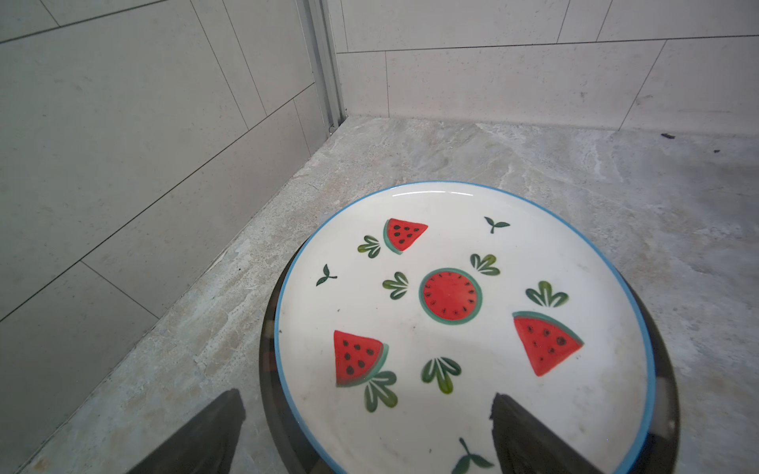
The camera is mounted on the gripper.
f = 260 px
Prompt: How far do the arm's fingertips sit from the plate at (449, 298)?
Response: ~0.10m

